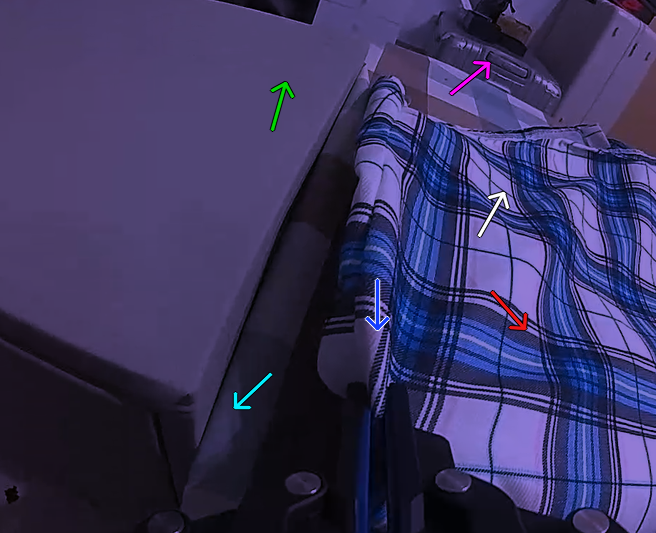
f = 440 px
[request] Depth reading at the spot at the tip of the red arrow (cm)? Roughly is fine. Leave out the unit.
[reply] 17
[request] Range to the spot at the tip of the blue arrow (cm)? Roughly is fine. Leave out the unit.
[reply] 13
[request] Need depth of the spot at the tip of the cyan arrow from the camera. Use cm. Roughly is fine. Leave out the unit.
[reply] 15
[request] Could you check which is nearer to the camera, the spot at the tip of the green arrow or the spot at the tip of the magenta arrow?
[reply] spot at the tip of the green arrow
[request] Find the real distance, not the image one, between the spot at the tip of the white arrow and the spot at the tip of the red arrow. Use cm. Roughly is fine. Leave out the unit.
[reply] 10
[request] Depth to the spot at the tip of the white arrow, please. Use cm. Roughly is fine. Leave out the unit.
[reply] 24
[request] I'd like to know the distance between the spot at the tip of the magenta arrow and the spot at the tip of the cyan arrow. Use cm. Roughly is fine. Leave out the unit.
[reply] 138
